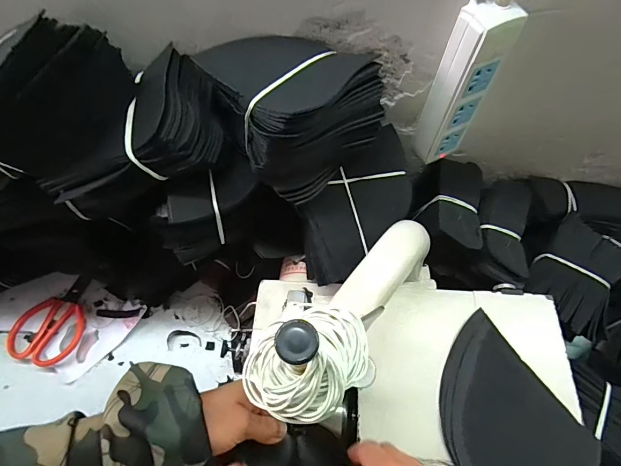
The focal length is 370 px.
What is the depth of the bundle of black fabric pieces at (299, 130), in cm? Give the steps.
Opposite edges: (198, 66), (381, 66)
Actual size ≈ 18.5 cm
Size in the image = 381 - 198 = 183 px
Distance from the camera = focal length × actual size / size in the image = 370 × 18.5 / 183 = 37.4 cm
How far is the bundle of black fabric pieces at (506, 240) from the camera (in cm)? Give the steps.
Opposite edges: (505, 180), (505, 287)
Actual size ≈ 14.2 cm
Size in the image = 287 - 180 = 107 px
Distance from the camera = focal length × actual size / size in the image = 370 × 14.2 / 107 = 49.1 cm
